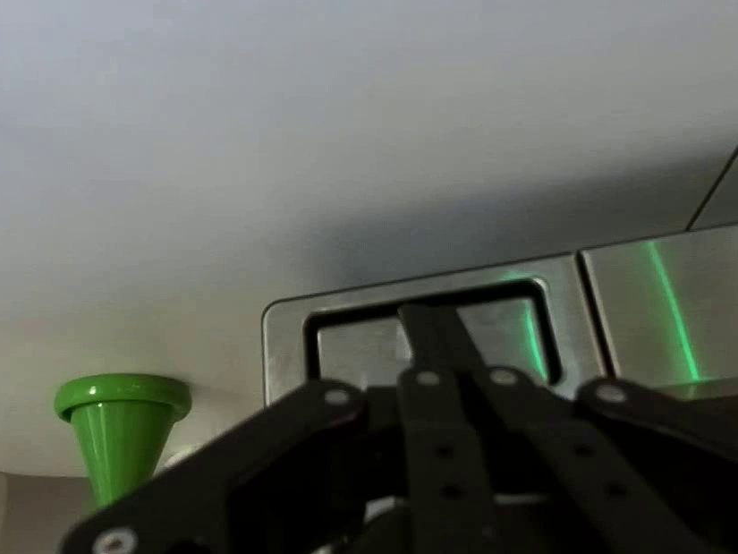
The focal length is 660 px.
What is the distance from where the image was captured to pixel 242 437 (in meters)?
0.107

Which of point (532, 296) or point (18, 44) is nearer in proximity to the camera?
point (18, 44)

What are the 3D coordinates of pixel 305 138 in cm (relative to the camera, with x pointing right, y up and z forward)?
(-1.6, 3.5, 16.3)

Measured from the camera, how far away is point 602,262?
0.574 feet

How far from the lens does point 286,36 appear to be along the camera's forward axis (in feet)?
0.429

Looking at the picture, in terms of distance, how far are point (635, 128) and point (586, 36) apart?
42mm

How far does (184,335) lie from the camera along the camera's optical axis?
28.1cm

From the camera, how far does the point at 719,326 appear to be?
0.165 meters

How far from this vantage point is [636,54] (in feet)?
0.487

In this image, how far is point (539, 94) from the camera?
158 mm

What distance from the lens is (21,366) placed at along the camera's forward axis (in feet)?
0.973

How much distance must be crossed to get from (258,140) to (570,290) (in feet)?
0.290

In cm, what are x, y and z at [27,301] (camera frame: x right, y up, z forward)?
(-12.6, -0.9, 23.2)

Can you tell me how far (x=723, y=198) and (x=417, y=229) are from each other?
95 mm

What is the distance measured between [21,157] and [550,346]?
0.466ft

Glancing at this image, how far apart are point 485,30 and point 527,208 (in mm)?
81

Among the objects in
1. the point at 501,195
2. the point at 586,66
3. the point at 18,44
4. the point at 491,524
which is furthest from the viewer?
the point at 501,195

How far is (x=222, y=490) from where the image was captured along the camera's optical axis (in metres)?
0.094

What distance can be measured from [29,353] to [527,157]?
229 mm

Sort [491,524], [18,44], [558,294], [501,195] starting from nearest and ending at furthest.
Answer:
1. [491,524]
2. [18,44]
3. [558,294]
4. [501,195]

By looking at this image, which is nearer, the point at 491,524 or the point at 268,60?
the point at 491,524

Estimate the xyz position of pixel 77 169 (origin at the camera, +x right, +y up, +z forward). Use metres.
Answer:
(-0.075, 0.028, 0.163)

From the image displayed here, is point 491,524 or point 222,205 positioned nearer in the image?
point 491,524
